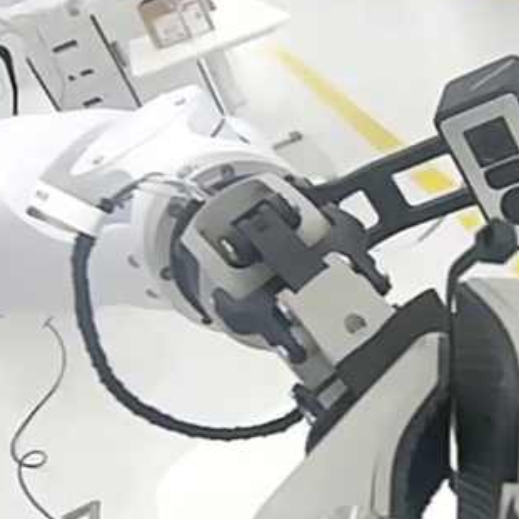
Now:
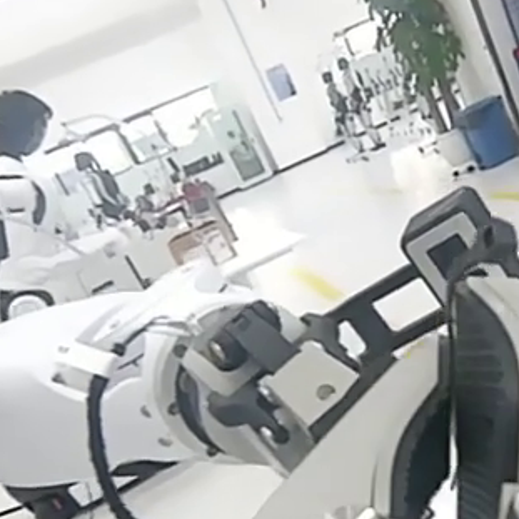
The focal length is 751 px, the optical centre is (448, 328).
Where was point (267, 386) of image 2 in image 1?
[286, 302]
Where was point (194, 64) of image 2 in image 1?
out of view
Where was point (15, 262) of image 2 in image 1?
out of view
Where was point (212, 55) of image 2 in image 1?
out of view
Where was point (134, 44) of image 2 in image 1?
out of view
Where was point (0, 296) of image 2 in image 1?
out of view
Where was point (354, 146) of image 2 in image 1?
out of view
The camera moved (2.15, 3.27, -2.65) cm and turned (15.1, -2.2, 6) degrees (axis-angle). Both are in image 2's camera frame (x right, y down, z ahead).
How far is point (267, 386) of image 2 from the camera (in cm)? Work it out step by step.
Match in image 1: (286, 302)
Lens distortion: small
Corrected for the turn = (286, 302) rotated by (-15.1, 2.2, -6) degrees = (321, 518)
Disparity in y = 518 - 386 = 132 px
Pixels from centre = 518 - 328 = 190 px
Depth = (focal length * move down - pixels from centre * move ahead) / disparity = (751 * 3.27 - 190 * (-2.65)) / 132 = (2455.77 - (-503.5)) / 132 = 2959.27 / 132 = 22.4 cm
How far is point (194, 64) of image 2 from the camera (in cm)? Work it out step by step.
Match in image 1: out of view, so can't triangulate
Depth ≈ 660.1 cm
